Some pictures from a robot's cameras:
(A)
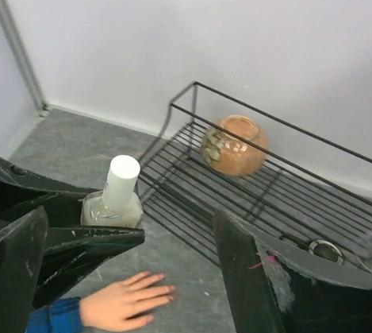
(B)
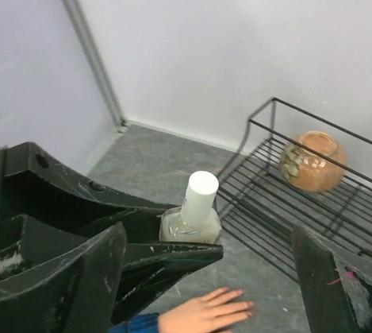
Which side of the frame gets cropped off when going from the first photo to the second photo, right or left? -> Right
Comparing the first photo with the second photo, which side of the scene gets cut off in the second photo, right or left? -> Right
